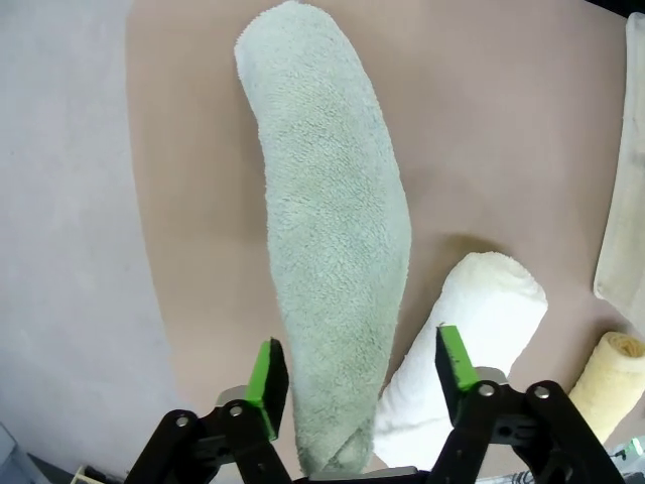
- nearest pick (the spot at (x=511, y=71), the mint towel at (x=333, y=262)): the mint towel at (x=333, y=262)
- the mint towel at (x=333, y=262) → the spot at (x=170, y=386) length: 1.609 m
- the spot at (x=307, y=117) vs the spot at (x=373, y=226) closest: the spot at (x=373, y=226)
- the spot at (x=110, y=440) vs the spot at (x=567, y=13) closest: the spot at (x=567, y=13)
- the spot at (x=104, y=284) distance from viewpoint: 1.261 m
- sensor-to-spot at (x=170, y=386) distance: 1.451 m
